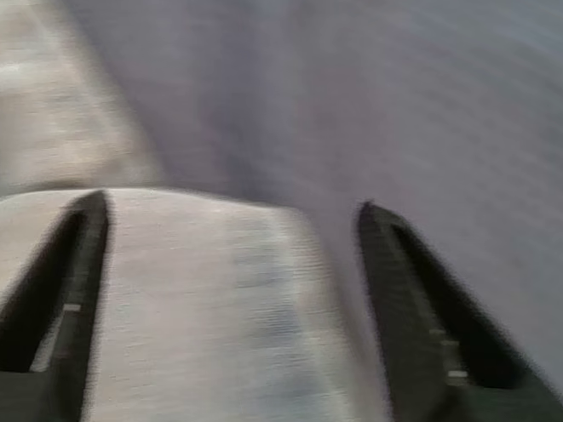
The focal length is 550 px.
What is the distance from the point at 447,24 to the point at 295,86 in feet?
0.21

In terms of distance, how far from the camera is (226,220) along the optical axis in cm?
22.1

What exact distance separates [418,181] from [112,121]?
12.5cm

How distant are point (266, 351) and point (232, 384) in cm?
1.8

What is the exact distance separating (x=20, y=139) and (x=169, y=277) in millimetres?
82

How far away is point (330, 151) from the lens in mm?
231

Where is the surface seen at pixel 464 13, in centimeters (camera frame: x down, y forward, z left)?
(-7.7, 23.3, -7.0)

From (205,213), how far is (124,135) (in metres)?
0.05

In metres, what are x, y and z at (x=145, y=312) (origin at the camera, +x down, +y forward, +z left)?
(0.040, 0.208, 0.053)

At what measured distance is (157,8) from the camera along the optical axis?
0.23 m

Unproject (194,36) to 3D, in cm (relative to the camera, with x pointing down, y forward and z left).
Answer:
(-7.3, 22.8, 3.7)

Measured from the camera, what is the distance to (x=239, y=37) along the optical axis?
22.9 cm

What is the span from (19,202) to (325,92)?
0.13 meters

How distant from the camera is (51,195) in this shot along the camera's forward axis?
20.2 centimetres

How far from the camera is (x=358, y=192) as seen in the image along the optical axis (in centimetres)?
23.1

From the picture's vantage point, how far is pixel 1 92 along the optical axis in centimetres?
21.1

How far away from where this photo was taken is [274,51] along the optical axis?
23.0 centimetres

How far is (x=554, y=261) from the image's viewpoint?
23.8 centimetres
